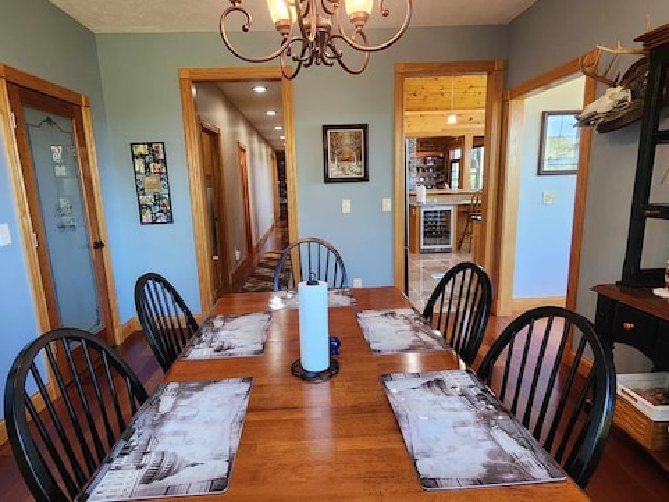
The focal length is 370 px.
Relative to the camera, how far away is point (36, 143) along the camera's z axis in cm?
232

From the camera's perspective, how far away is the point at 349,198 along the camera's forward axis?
11.0ft

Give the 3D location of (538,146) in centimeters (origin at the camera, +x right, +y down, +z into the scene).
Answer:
(177, -91, 332)

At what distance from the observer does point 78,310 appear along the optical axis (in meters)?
2.68

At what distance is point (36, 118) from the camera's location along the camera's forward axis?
91.7 inches

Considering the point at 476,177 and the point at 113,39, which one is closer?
the point at 113,39

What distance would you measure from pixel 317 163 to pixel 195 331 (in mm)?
2070

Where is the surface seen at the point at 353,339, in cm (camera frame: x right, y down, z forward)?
(7, 33, 141)

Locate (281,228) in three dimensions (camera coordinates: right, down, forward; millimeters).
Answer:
(-1516, -633, 10525)

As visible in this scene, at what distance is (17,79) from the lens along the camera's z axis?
2103 mm

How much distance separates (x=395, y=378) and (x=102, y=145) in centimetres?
306

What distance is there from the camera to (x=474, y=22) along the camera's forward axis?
3.11m

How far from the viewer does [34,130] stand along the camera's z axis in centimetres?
230

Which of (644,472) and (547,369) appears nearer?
(644,472)

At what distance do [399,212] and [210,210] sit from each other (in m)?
2.26

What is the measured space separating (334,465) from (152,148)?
10.1ft

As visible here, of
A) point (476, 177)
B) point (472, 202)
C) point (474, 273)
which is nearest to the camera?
point (474, 273)

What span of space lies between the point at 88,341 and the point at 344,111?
8.89ft

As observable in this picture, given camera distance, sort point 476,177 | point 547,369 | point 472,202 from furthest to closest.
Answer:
1. point 476,177
2. point 472,202
3. point 547,369

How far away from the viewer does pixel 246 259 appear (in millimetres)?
6322

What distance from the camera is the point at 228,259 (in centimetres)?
468

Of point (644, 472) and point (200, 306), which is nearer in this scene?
point (644, 472)

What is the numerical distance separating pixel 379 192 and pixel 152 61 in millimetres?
2176
